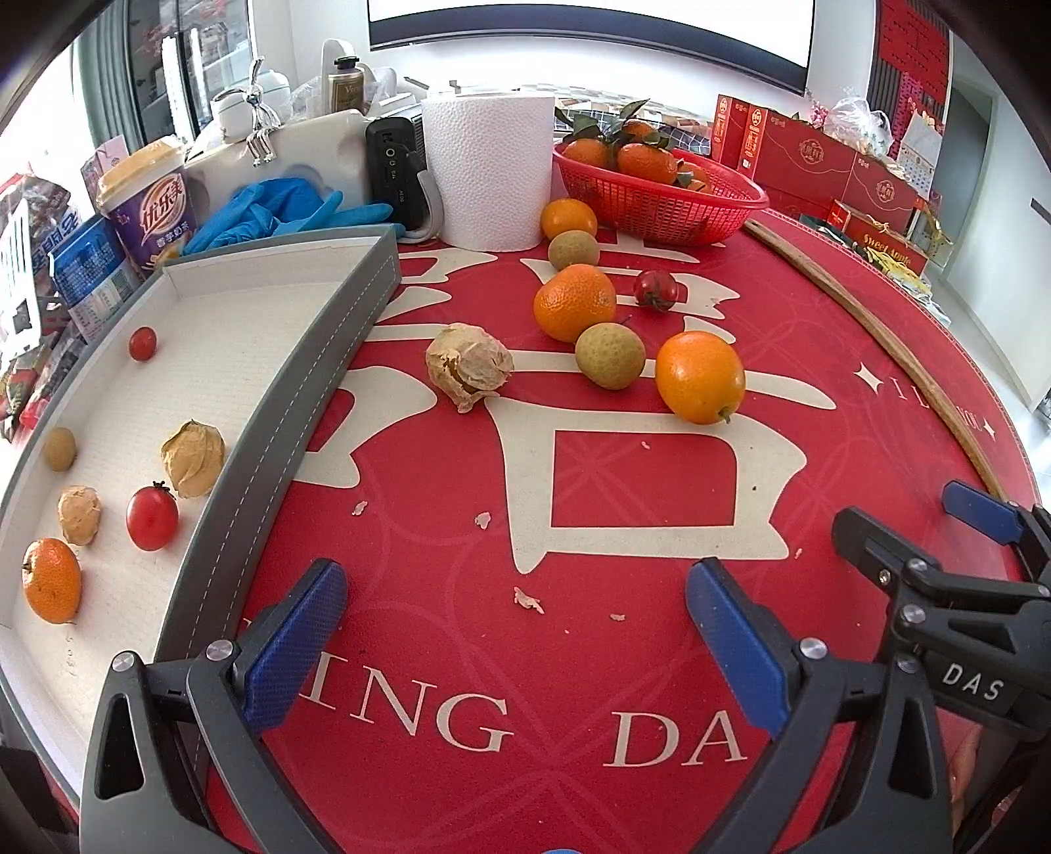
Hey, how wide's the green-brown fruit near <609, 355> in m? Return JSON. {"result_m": 0.027}
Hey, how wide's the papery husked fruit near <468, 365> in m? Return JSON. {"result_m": 0.030}
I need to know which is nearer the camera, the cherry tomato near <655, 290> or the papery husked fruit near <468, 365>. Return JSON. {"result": "papery husked fruit"}
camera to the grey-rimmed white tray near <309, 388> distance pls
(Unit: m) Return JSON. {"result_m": 0.135}
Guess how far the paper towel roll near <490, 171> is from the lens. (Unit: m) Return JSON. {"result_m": 0.186}
